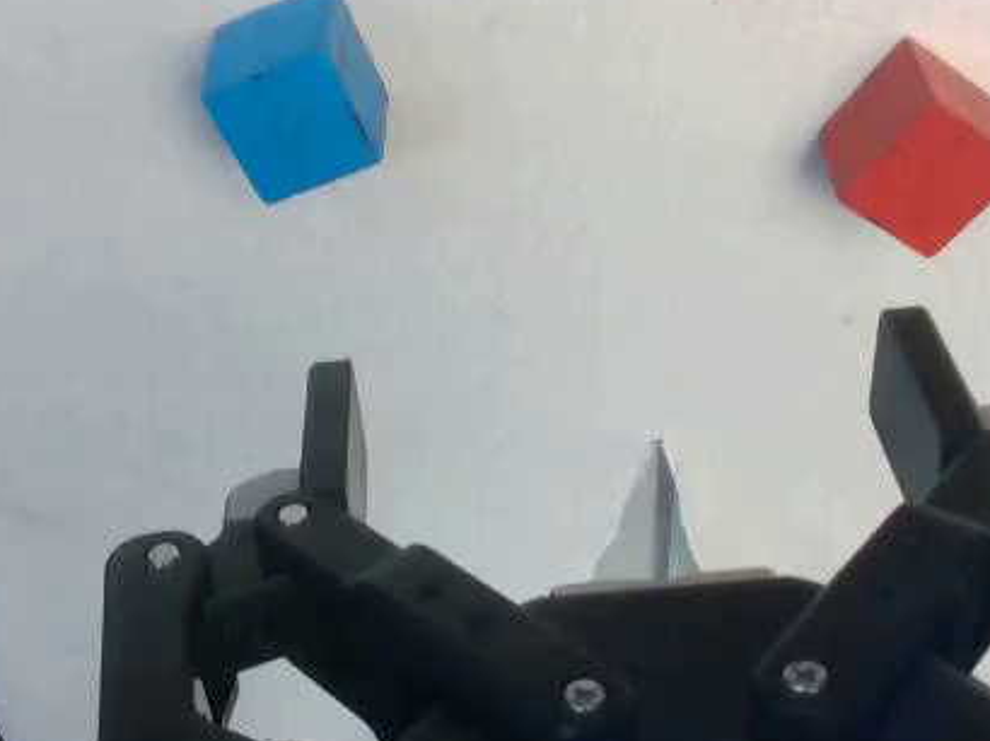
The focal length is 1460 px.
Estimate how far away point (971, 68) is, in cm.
56.1
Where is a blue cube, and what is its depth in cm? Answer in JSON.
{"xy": [295, 97], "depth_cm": 51.5}
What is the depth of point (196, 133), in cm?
58.5
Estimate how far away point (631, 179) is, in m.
0.596
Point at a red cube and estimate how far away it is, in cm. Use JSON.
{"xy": [923, 148], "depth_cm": 53.1}
